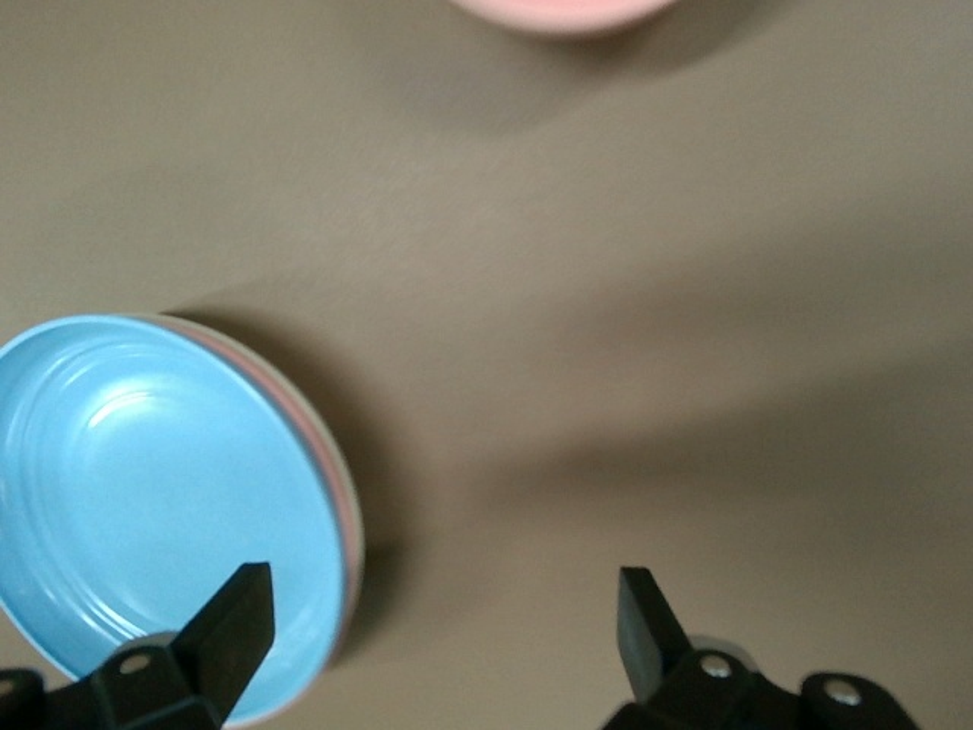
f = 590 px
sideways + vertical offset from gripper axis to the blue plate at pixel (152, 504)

left 15.2cm and down 2.0cm

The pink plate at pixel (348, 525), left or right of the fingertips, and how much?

left 4.8cm

